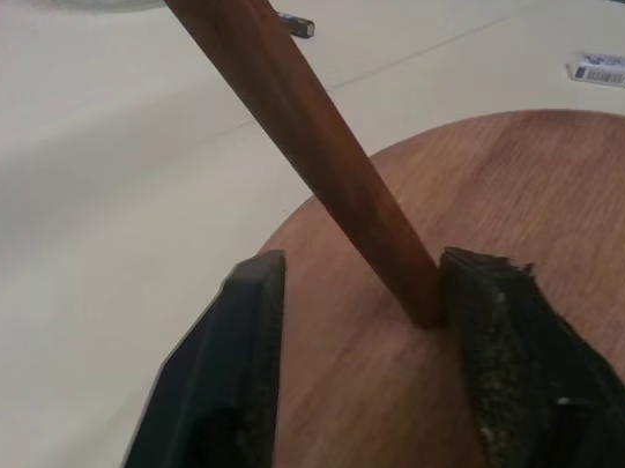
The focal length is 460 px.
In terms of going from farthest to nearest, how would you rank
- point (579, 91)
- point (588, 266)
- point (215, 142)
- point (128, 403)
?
point (579, 91) → point (215, 142) → point (128, 403) → point (588, 266)

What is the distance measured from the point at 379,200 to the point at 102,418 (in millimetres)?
108

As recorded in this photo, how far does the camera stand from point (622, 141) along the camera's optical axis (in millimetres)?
133

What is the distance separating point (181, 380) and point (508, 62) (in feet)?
1.20

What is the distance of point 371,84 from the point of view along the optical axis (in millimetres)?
308

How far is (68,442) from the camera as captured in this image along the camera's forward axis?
130mm

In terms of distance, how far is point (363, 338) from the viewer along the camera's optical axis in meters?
0.11

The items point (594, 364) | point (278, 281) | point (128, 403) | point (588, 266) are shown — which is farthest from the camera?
point (128, 403)

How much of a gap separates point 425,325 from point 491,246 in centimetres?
2.9

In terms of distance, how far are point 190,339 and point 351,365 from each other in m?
0.04

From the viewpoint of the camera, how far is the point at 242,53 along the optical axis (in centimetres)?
6.7

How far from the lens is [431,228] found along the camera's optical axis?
0.12 meters

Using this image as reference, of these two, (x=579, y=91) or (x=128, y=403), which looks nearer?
(x=128, y=403)

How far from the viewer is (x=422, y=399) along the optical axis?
0.09 m

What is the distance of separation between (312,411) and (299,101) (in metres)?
0.06

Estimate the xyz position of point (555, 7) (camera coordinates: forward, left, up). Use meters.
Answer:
(0.471, -0.259, 0.242)

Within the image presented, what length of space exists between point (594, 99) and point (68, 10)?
0.43 metres

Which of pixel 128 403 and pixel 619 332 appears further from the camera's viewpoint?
pixel 128 403

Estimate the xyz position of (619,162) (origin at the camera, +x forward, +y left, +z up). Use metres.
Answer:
(0.126, -0.087, 0.020)

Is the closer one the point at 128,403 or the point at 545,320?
the point at 545,320

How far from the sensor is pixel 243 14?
65 mm

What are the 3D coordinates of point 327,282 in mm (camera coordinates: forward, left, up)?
(123, -4, -13)

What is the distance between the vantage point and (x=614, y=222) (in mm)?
112
